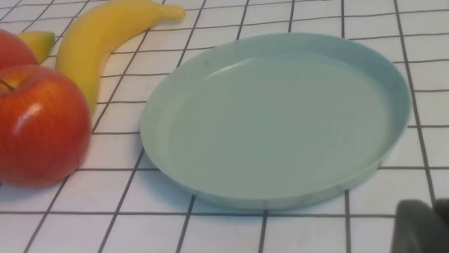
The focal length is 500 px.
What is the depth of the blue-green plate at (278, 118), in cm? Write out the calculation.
Real size ≈ 18.6 cm
Opposite edges: (140, 127), (410, 116)
Size in pixels = sqrt((410 - 140)^2 + (127 - 116)^2) = 270 px
Depth = focal length * real size / size in pixels = 500 * 18.6 / 270 = 34.4 cm
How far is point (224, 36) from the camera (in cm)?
48.2
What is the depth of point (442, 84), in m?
0.379
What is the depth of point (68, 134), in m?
0.325
